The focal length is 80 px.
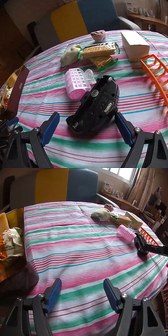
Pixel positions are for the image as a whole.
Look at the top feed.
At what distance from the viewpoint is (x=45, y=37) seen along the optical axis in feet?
2.90

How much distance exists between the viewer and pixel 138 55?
0.475 ft

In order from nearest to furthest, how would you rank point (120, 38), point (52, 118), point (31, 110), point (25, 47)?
point (52, 118)
point (31, 110)
point (120, 38)
point (25, 47)

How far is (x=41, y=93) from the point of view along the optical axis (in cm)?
21.6

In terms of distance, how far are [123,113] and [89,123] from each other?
58mm

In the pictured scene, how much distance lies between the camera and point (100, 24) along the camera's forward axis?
0.66m

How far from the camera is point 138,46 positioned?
13.0 cm

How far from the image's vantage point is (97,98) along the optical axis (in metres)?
0.12

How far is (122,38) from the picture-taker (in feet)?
0.64

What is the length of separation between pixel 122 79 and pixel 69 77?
10.8 cm

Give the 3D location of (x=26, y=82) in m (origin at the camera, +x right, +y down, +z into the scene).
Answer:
(-0.284, -0.015, 0.315)

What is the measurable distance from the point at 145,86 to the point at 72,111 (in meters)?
0.15

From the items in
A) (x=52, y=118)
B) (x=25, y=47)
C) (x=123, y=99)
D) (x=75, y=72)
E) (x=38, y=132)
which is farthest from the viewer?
(x=25, y=47)

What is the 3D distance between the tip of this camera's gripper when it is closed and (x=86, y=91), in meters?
0.04

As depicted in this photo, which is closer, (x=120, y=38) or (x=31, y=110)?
(x=31, y=110)

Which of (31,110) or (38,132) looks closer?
(38,132)

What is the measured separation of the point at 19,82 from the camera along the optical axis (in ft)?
0.93

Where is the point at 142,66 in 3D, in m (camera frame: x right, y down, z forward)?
(0.133, -0.044, 0.142)

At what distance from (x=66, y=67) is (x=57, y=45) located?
0.888 feet

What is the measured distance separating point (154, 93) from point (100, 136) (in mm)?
128

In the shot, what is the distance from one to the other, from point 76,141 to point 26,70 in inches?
16.79

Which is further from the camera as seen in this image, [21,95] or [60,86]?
[21,95]

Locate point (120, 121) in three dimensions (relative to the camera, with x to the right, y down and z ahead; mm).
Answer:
(46, 47, 86)

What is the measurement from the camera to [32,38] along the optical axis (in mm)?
977

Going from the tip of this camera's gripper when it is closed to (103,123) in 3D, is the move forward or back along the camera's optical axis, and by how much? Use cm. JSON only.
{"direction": "back", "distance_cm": 2.8}

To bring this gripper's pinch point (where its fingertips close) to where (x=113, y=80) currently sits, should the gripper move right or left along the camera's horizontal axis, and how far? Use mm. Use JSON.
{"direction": "right", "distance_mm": 46}

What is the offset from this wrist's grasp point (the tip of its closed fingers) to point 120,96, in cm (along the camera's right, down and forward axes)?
(6.0, -2.6, 0.5)
